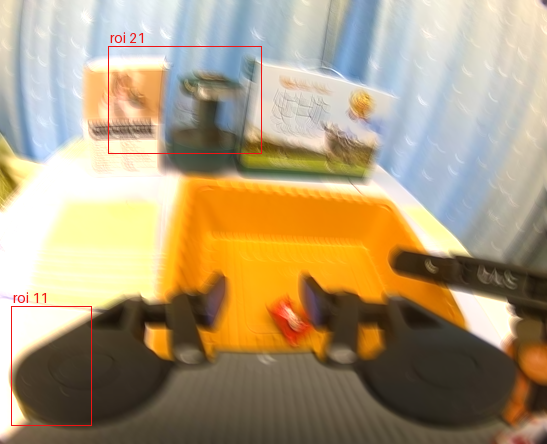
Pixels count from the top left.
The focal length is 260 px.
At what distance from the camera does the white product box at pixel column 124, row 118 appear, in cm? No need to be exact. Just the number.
33
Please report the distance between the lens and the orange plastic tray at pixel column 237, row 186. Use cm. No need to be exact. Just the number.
28
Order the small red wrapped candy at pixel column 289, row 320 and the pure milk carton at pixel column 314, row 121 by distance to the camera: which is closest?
small red wrapped candy
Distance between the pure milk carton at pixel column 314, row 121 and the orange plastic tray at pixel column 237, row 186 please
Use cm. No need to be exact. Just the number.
23
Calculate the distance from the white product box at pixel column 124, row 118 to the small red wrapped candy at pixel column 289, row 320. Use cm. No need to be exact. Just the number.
37
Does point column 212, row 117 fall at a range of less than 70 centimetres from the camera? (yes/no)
Yes.
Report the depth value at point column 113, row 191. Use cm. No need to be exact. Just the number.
34
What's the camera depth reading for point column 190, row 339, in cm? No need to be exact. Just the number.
7
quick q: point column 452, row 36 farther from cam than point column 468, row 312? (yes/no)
Yes.
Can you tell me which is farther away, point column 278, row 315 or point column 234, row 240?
point column 234, row 240
